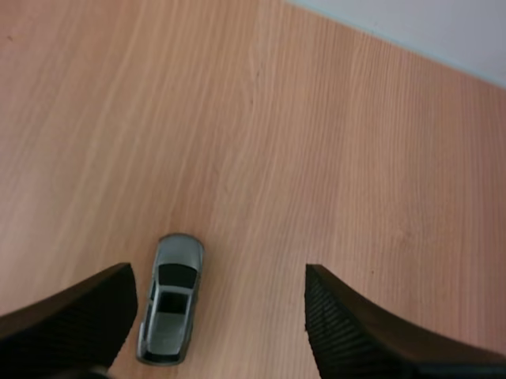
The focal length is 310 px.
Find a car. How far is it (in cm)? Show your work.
Position in the image: (166, 328)
Edge pixels: (148, 295), (195, 304)
Apparent span = √((195 - 148)² + (304 - 295)²) = 48 px
Physical span ≈ 2.4 cm
Depth = focal length · physical span / apparent span = 310 · 2.4 / 48 = 15.5 cm
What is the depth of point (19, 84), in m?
0.175
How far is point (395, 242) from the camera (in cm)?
21.9
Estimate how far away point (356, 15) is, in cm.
24.0
